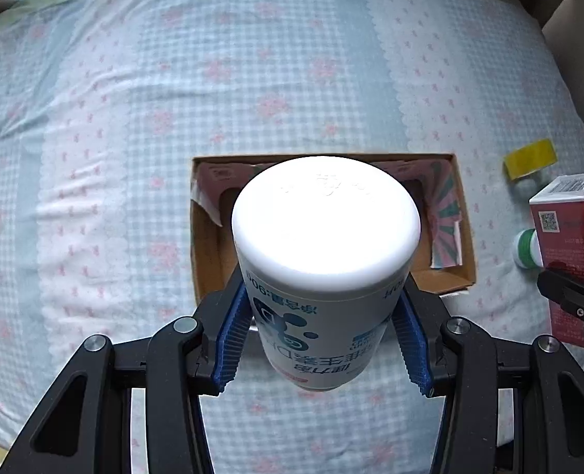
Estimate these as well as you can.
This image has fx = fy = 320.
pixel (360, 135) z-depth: 18.1 inches.
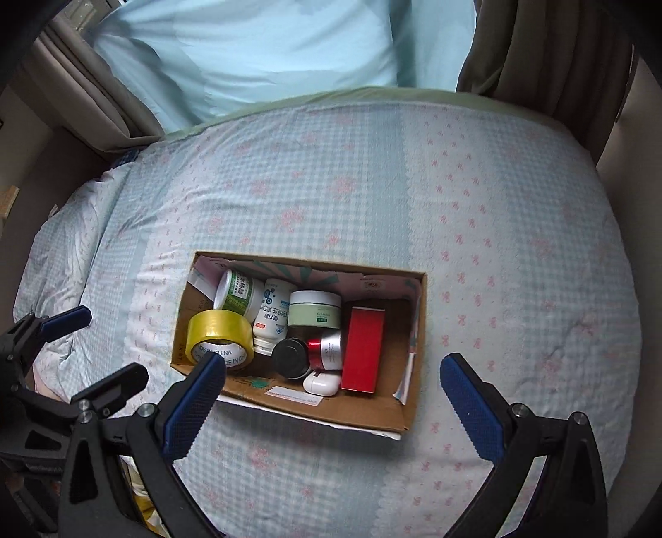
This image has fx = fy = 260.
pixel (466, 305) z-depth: 12.6 inches.
